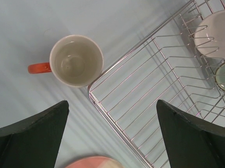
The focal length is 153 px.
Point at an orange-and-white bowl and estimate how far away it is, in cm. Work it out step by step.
Position in the image: (216, 32)
Endpoints: (214, 13), (214, 57)
Size in the image = 57 - 13 = 44 px
Actual size ≈ 10.6 cm
Depth = focal length × actual size / size in the image = 153 × 10.6 / 44 = 36.9 cm
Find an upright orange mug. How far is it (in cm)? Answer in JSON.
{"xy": [76, 60], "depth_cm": 32.4}
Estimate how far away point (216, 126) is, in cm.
8.1
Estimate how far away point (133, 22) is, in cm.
37.4
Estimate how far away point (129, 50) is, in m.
0.340
